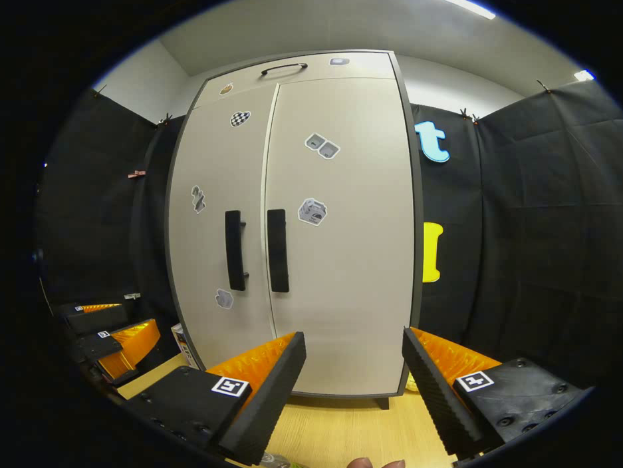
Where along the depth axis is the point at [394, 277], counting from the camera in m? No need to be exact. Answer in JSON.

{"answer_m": 0.33}

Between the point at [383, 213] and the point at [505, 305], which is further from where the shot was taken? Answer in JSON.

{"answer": "point at [505, 305]"}

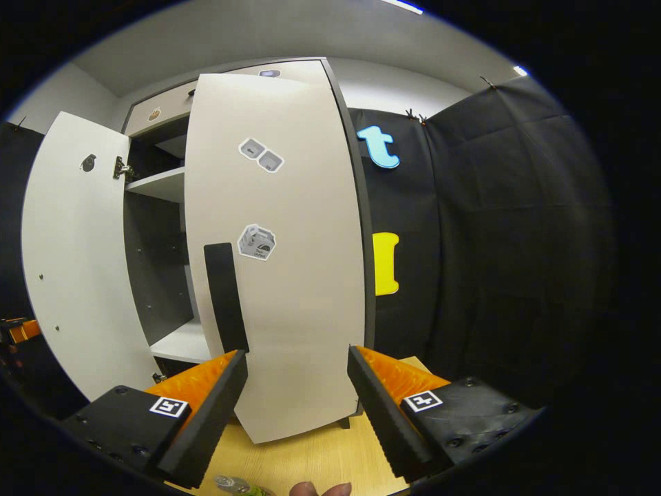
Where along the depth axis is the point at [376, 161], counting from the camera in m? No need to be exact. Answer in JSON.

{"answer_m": 1.00}

